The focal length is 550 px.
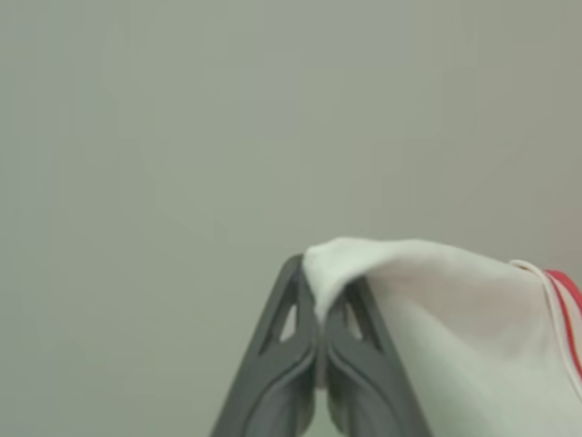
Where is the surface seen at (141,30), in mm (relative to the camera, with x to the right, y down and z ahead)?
(-90, -113, 329)

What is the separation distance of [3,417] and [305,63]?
1.021ft

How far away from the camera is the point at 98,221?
0.346 meters

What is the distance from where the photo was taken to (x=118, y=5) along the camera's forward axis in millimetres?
327

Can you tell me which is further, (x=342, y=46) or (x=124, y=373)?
(x=124, y=373)

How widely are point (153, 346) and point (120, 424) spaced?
6.3 centimetres

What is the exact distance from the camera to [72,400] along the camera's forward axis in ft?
1.196

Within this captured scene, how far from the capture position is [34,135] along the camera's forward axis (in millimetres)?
338

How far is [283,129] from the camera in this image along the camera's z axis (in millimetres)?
342

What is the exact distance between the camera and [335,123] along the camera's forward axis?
1.137ft

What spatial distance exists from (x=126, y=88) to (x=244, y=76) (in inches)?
2.90

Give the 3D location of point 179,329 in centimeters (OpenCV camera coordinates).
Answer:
(-7.7, 7.7, 37.1)

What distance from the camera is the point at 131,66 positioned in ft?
1.096

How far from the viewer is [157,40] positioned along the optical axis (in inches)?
12.99

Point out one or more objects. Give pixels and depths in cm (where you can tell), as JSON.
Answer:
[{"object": "white sleeve", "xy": [475, 376]}, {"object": "pale wall", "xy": [33, 76], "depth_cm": 33.3}]

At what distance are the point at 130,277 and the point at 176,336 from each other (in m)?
0.053

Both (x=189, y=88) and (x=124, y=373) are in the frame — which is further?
(x=124, y=373)
